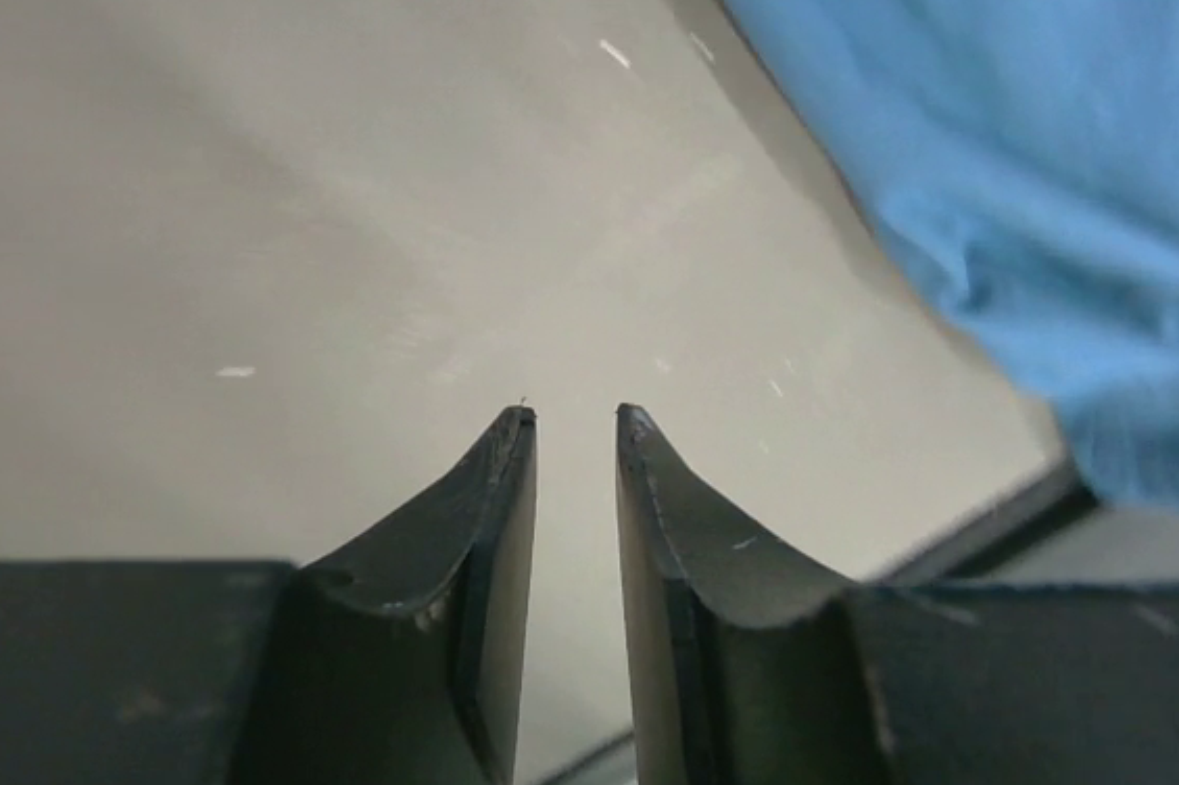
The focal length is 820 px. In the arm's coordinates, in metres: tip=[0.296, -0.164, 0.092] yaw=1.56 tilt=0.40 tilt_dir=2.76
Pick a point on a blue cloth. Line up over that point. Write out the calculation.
Blue cloth: at (981, 1)
Spot straight below the gripper: (531, 255)
Gap right in the picture: about 0.107 m
Gap up in the picture: about 0.062 m
Picture right, in the arm's axes = (cos(yaw), sin(yaw)) = (cos(1.56), sin(1.56)) = (0.011, 1.000)
Picture up, in the arm's axes = (-sin(yaw), cos(yaw)) = (-1.000, 0.011)
Move = gap right * picture right + gap up * picture up = 0.107 * (0.011, 1.000) + 0.062 * (-1.000, 0.011) = (-0.061, 0.108) m
Target = tip + move = (0.296, -0.164) + (-0.061, 0.108) = (0.235, -0.056) m
Distance to move = sqrt((-0.061)^2 + 0.108^2) = 0.124 m
Already lined up (within 0.02 m)? 0.124 >= 0.02, so no
